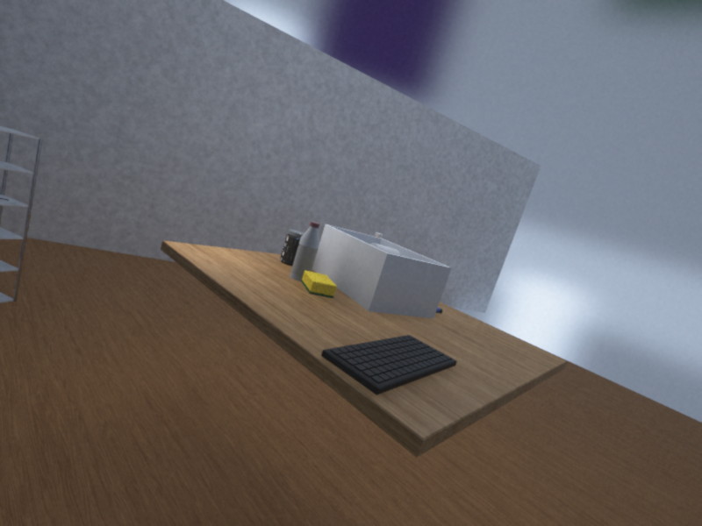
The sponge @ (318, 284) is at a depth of 103 cm.
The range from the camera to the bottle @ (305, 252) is 112 cm.
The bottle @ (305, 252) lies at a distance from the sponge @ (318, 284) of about 13 cm.
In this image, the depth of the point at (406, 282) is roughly 108 cm.
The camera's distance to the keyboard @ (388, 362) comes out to 69 cm.
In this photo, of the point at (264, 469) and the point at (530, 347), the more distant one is the point at (264, 469).
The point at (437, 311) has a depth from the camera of 127 cm.
